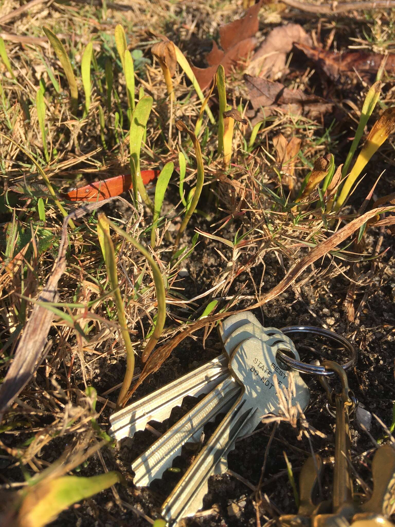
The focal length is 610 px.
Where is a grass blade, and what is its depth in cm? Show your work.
Location: (118, 303)
Edge pixels: (102, 213), (121, 404)
Apparent size = √((121 − 102)² + (404 − 213)²) = 192 px
Real size ≈ 4.1 cm
Depth = focal length × real size / apparent size = 610 × 4.1 / 192 = 13.0 cm
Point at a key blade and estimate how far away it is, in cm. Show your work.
Location: (167, 398)
Edge pixels: (109, 432), (227, 363)
Apparent size = √((227 − 109)² + (432 − 363)²) = 137 px
Real size ≈ 3.3 cm
Depth = focal length × real size / apparent size = 610 × 3.3 / 137 = 14.7 cm
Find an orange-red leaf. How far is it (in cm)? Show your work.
Location: (107, 187)
Edge pixels: (64, 198), (159, 172)
Apparent size = √((159 − 64)² + (198 − 172)²) = 98 px
Real size ≈ 2.9 cm
Depth = focal length × real size / apparent size = 610 × 2.9 / 98 = 18.1 cm
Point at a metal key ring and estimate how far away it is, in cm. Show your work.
Location: (313, 367)
Edge pixels: (277, 352), (357, 353)
Apparent size = √((357 − 277)² + (353 − 352)²) = 80 px
Real size ≈ 2.1 cm
Depth = focal length × real size / apparent size = 610 × 2.1 / 80 = 16.0 cm
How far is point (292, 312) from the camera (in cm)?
17.4
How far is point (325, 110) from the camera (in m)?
0.209
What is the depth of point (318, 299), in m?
0.177
